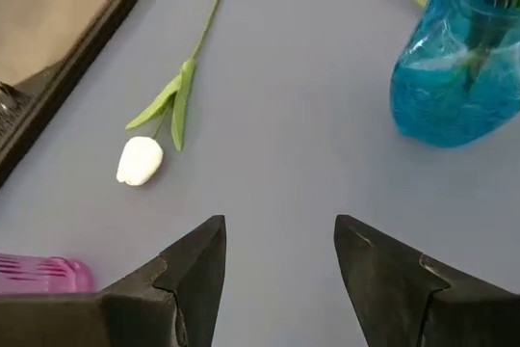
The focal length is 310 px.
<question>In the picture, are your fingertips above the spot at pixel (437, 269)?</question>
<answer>yes</answer>
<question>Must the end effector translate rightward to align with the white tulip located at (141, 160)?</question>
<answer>no</answer>
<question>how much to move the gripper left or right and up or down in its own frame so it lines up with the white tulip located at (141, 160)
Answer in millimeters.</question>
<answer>111 left / 27 down</answer>
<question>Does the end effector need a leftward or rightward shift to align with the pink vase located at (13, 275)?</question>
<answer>left</answer>
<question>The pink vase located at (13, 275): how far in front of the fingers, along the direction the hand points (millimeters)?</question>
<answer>88</answer>
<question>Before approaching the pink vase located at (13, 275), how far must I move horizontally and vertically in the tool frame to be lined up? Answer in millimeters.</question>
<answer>183 left / 88 down</answer>
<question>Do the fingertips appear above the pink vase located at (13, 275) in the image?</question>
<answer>yes</answer>
